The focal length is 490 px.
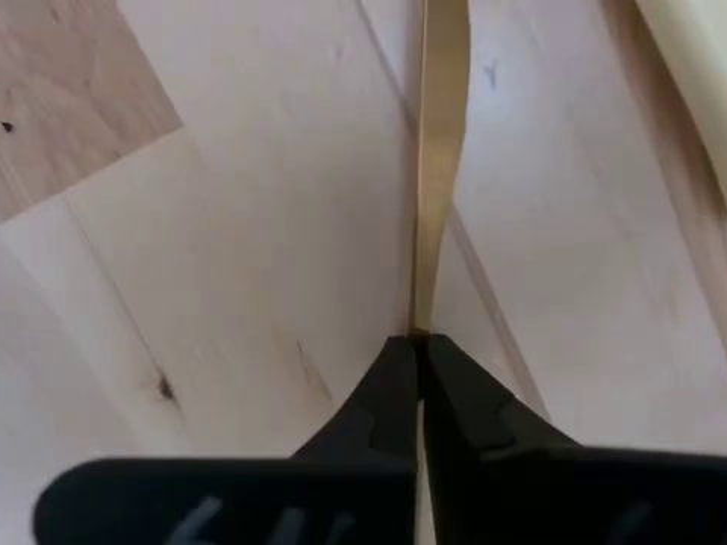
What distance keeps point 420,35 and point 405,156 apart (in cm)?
2.2

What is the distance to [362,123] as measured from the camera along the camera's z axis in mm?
94

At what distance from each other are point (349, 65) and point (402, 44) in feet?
0.035

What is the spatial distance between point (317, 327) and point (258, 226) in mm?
24

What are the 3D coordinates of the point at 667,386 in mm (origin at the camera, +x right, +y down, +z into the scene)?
(71, 27, 112)

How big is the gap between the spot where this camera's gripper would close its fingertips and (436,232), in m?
0.029

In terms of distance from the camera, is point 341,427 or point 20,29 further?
point 20,29

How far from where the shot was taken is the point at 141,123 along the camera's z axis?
9.1 centimetres

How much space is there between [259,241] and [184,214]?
0.051 feet

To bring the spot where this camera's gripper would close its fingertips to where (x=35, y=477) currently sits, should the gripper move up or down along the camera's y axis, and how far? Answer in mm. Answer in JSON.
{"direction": "down", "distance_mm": 26}

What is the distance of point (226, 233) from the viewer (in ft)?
0.316

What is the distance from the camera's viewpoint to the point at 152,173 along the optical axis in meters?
0.093

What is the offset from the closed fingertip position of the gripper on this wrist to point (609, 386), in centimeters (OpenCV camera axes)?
(4.7, 0.7, 0.3)

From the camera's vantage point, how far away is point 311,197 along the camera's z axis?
3.81 inches

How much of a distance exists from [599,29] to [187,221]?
0.088m

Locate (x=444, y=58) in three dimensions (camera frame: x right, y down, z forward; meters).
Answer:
(0.016, -0.041, 0.093)

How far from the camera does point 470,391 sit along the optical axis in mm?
76

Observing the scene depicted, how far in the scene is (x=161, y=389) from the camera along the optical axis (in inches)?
4.03

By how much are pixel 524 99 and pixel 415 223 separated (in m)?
0.033

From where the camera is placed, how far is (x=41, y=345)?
100mm

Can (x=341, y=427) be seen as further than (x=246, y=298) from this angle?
No

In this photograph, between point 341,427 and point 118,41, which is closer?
point 341,427

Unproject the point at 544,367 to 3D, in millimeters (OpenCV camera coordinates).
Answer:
(41, 22, 111)

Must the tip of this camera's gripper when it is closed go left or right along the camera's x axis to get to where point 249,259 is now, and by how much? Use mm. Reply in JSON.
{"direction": "left", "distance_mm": 33}

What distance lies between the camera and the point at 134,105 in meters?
0.090
